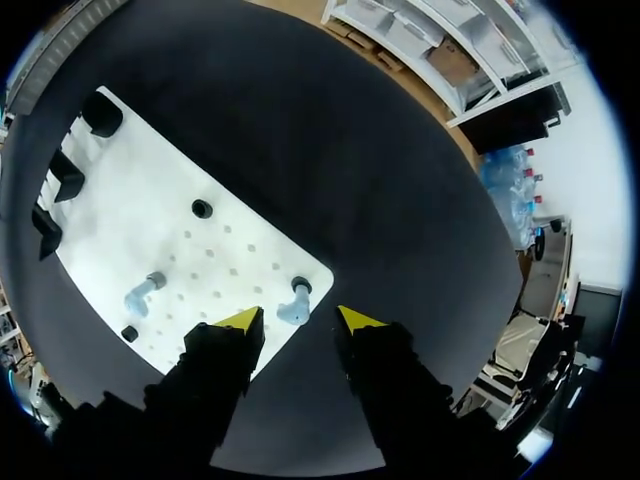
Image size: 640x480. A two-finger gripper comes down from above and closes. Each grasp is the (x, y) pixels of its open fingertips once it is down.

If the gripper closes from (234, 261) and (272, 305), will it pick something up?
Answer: No

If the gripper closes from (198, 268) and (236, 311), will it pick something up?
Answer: No

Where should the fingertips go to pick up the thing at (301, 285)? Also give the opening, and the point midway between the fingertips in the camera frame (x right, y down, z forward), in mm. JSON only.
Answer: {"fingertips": [[276, 275], [312, 315]], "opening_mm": 36, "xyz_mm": [-8, 40, 129]}

